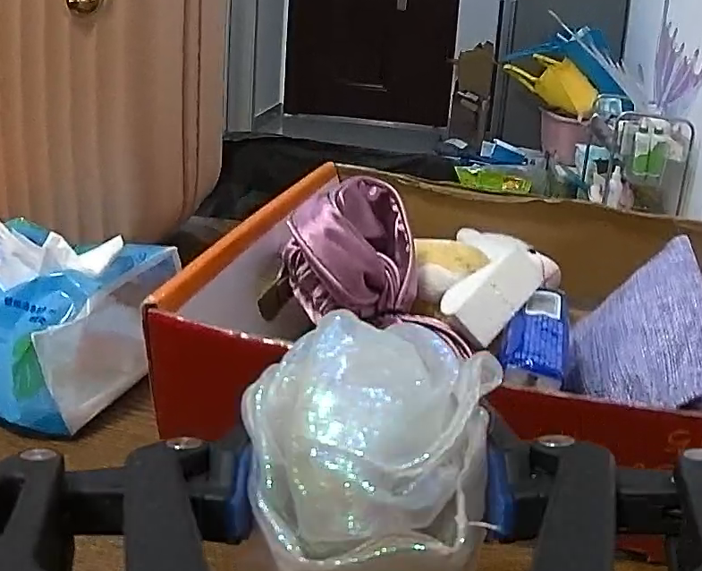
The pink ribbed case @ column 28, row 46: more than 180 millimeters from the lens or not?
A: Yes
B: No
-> A
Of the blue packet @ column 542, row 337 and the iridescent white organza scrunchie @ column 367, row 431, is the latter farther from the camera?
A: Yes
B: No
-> B
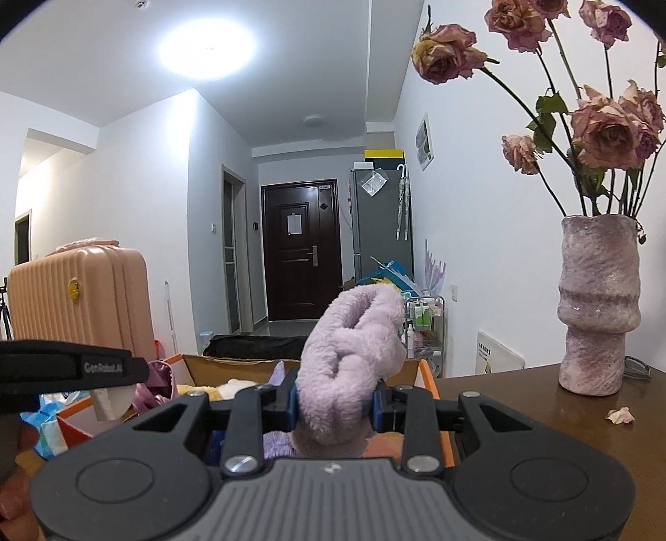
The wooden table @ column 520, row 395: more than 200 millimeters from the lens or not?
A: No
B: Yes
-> B
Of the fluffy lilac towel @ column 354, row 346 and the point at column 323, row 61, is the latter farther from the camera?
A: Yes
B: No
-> A
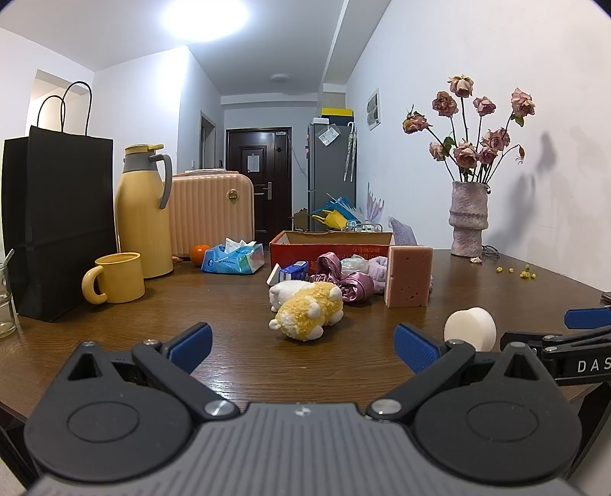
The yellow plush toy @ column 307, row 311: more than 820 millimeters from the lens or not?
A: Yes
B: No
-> B
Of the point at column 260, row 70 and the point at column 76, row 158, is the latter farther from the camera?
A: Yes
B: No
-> B
